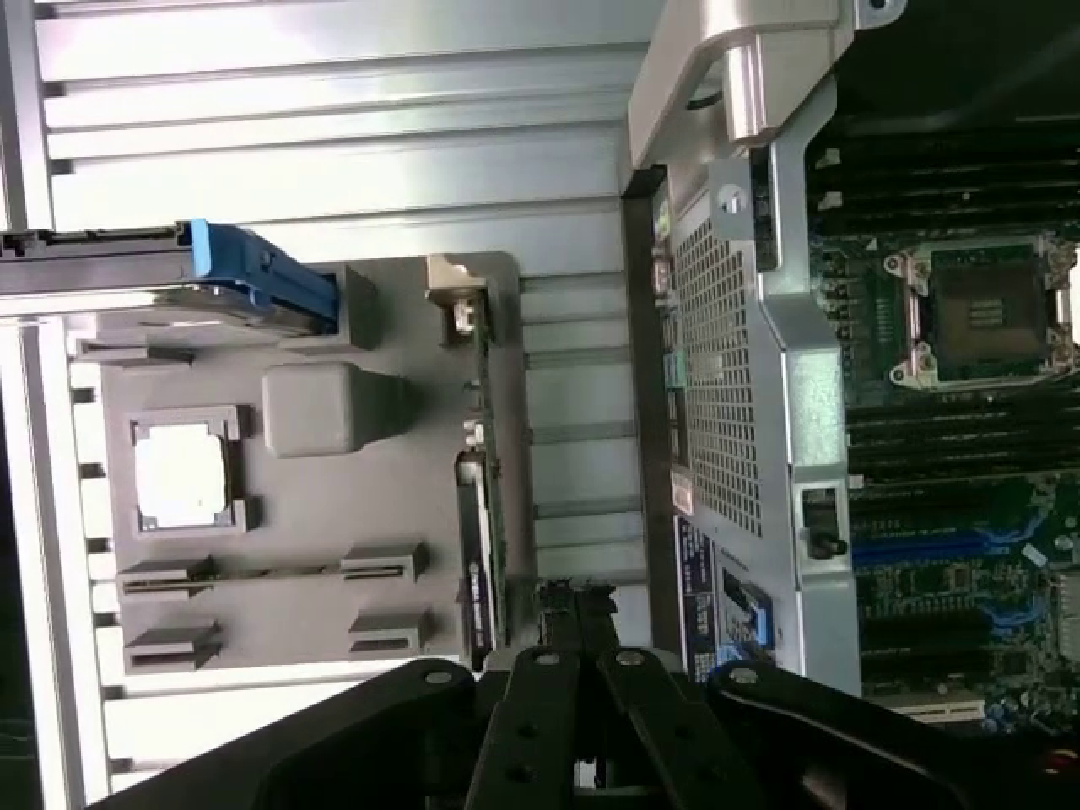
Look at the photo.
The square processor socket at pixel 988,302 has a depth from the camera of 33cm.
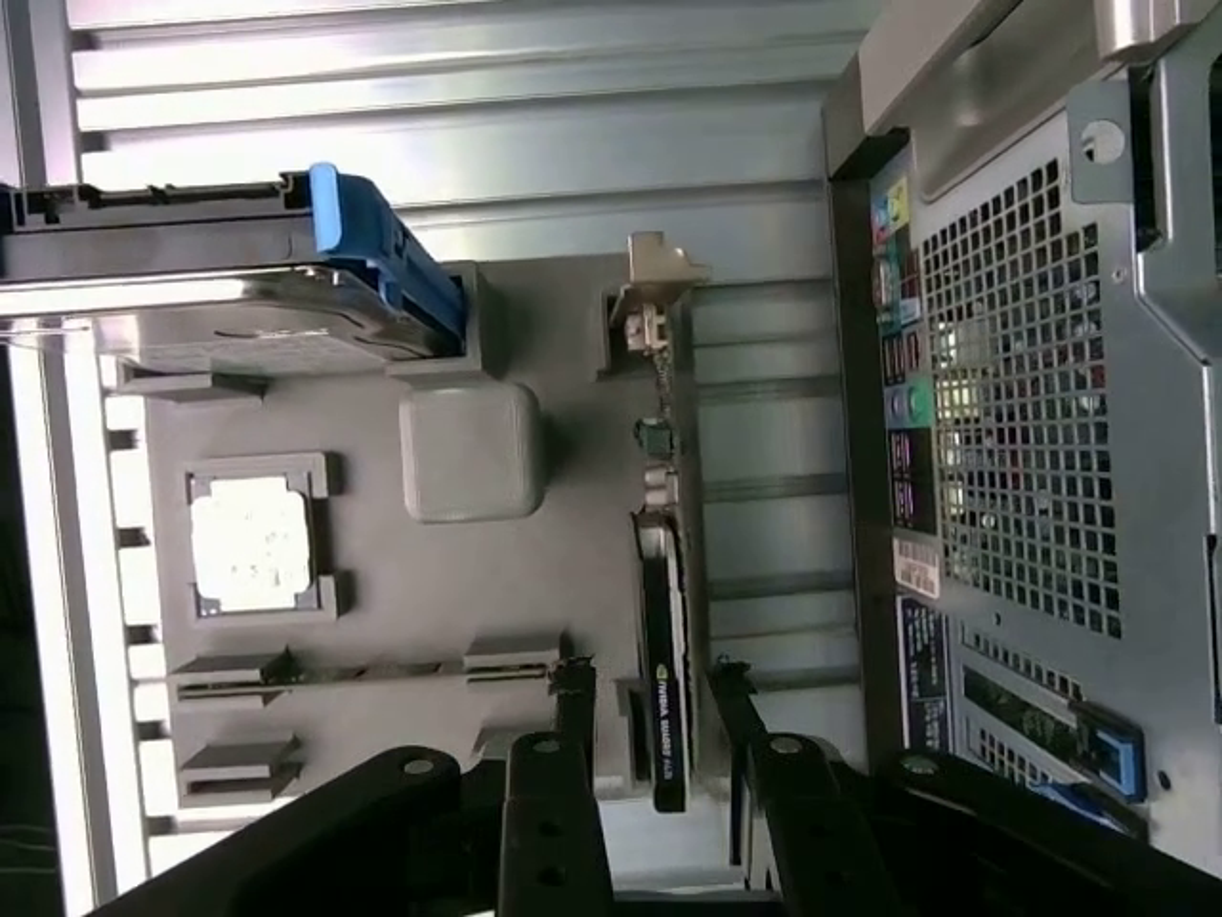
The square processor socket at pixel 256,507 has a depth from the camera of 28cm.
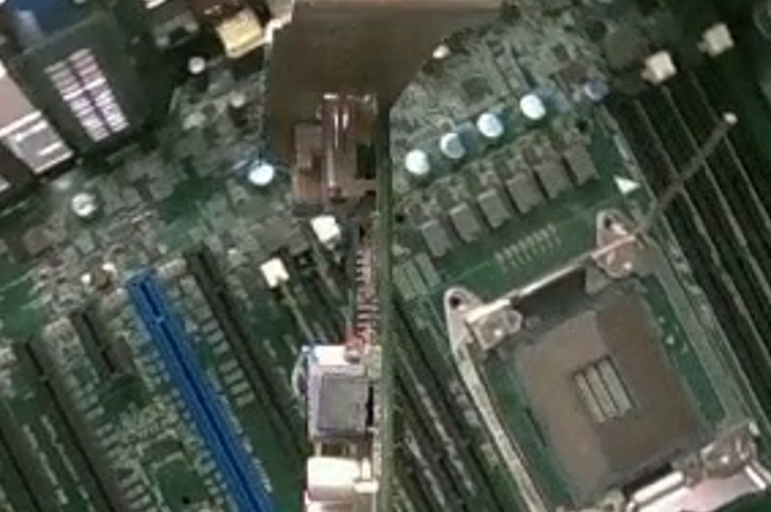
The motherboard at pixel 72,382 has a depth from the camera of 34cm.
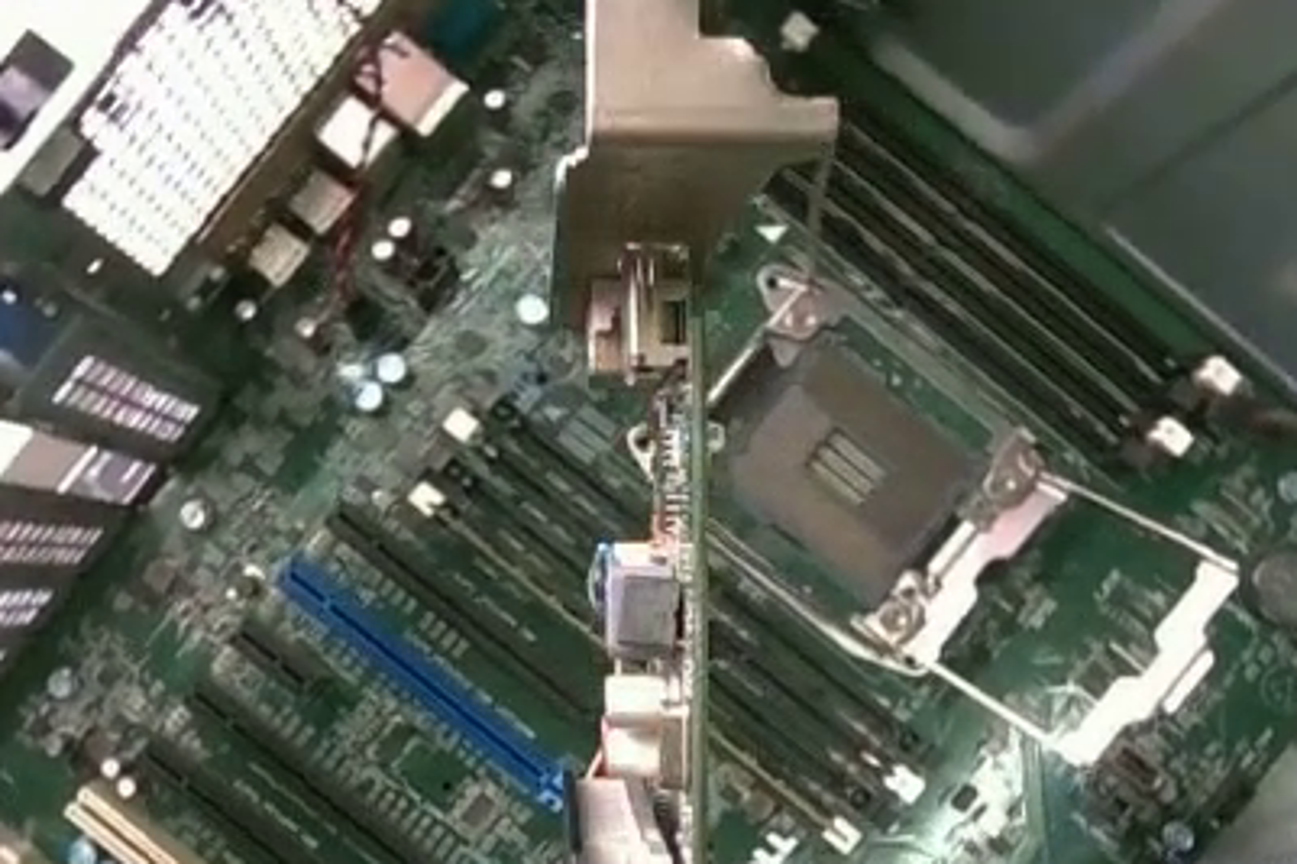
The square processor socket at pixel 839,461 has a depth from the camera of 34cm.
